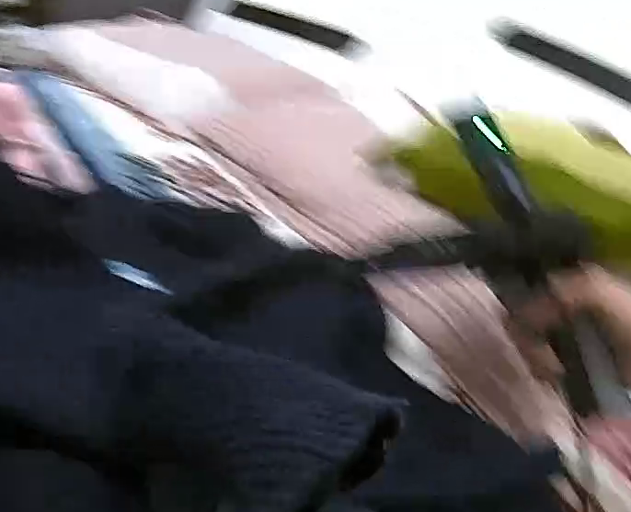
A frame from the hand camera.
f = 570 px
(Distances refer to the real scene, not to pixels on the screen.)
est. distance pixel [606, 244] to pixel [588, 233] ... 33.8 centimetres
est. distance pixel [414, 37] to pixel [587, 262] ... 88.1 centimetres
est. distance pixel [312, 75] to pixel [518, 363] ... 83.3 centimetres
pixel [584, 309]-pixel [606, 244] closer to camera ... pixel [584, 309]
